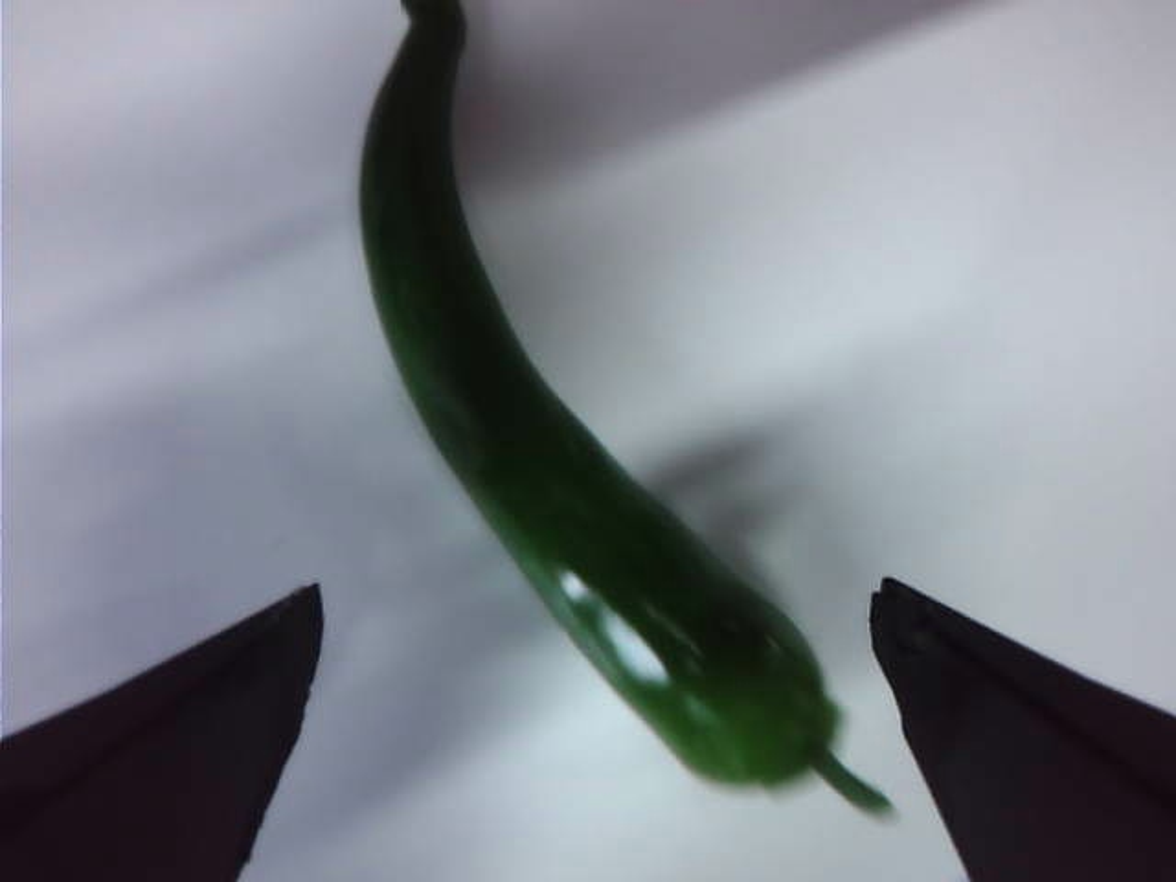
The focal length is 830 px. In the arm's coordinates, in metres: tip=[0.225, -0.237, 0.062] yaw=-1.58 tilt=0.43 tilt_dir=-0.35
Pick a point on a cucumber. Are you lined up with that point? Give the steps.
Cucumber: pixel (533, 441)
Spot straight below the gripper: (599, 608)
Gap right in the picture ≈ -0.010 m
Gap up in the picture ≈ 0.027 m
Picture right, in the arm's axes = (cos(yaw), sin(yaw)) = (cos(-1.58), sin(-1.58)) = (-0.009, -1.000)
Picture up, in the arm's axes = (-sin(yaw), cos(yaw)) = (1.000, -0.009)
Move = gap right * picture right + gap up * picture up = -0.010 * (-0.009, -1.000) + 0.027 * (1.000, -0.009) = (0.027, 0.010) m
New position = tip + move = (0.225, -0.237) + (0.027, 0.010) = (0.252, -0.227) m
Length of the move = sqrt(0.027^2 + 0.010^2) = 0.029 m
Lined up (within 0.02 m)? 0.029 >= 0.02, so no
